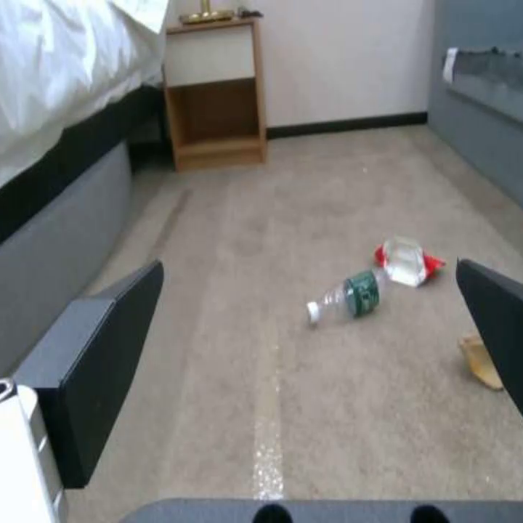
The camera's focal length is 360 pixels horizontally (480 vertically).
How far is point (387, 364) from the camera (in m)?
0.64
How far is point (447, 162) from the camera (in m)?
1.39
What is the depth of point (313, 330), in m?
0.73
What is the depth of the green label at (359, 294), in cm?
72.0
